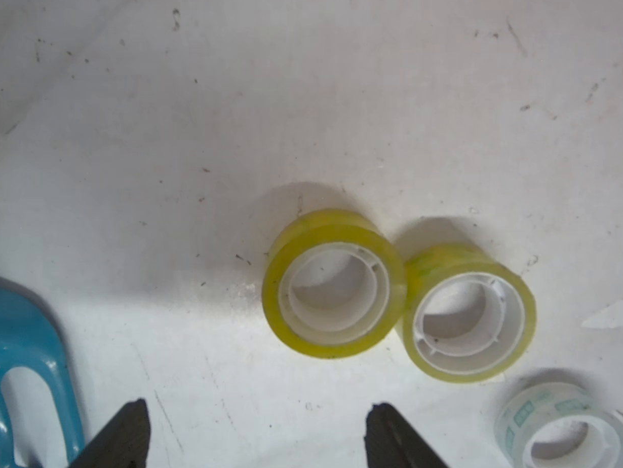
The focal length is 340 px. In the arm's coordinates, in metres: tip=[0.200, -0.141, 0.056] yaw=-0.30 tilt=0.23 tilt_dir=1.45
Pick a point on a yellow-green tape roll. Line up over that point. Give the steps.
Yellow-green tape roll: pixel (470, 308)
Spot straight below the gripper: (267, 335)
Error right in the image ≈ 0.078 m
Error up in the image ≈ 0.013 m
Image right, in the arm's axes = (cos(yaw), sin(yaw)) = (cos(-0.30), sin(-0.30)) = (0.955, -0.296)
Image up, in the arm's axes = (-sin(yaw), cos(yaw)) = (0.296, 0.955)
Move = error right × image right + error up × image up = 0.078 × (0.955, -0.296) + 0.013 × (0.296, 0.955) = (0.078, -0.011) m
Goal = tip + move = (0.200, -0.141) + (0.078, -0.011) = (0.278, -0.152) m
Length of the move = √(0.078² + (-0.011)²) = 0.079 m
Already lined up (within 0.02 m)? 0.079 ≥ 0.02, so no
